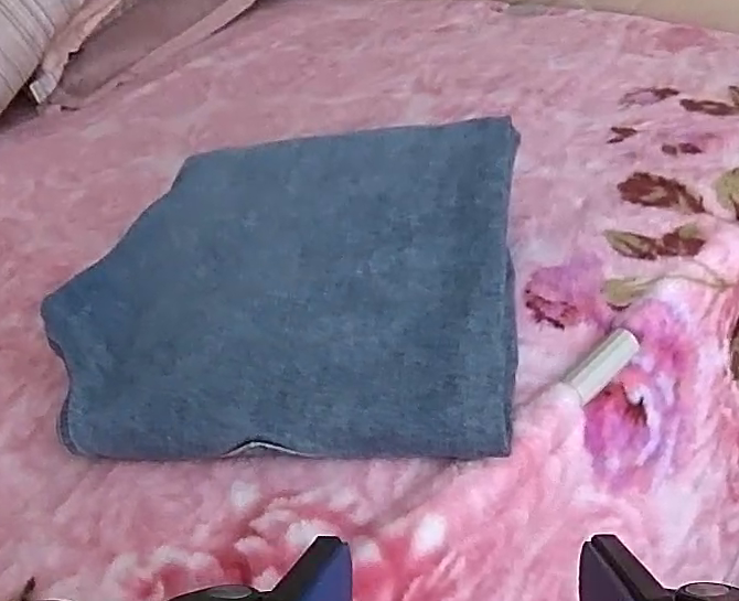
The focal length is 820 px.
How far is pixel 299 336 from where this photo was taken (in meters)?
0.42

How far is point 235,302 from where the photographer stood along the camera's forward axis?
1.474ft

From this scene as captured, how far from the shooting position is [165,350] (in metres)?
0.44

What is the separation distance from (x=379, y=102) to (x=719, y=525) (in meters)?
0.49

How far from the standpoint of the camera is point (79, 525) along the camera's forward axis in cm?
39.4

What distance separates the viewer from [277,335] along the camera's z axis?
42.5 cm

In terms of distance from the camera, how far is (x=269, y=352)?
0.42m

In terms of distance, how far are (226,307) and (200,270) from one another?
39 mm

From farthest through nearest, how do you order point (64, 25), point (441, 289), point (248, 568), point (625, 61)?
point (64, 25)
point (625, 61)
point (441, 289)
point (248, 568)

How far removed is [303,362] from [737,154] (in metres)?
0.34

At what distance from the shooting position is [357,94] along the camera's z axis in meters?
0.81

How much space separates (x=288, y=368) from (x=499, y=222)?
0.446 ft

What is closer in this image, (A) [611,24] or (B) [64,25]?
(A) [611,24]

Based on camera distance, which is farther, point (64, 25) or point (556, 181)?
point (64, 25)

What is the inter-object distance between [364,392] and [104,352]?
0.17 m

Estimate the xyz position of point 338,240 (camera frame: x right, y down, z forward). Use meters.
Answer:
(-0.018, -0.033, 0.461)

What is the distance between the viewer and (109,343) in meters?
0.46

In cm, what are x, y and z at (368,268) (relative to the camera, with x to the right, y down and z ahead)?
(0.0, -1.7, 43.8)

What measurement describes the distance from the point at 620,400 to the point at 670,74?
0.38 m

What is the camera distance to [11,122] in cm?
104.4

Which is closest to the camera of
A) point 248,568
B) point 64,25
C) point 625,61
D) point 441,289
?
point 248,568

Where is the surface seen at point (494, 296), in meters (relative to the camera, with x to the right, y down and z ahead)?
(0.061, -0.002, 0.398)
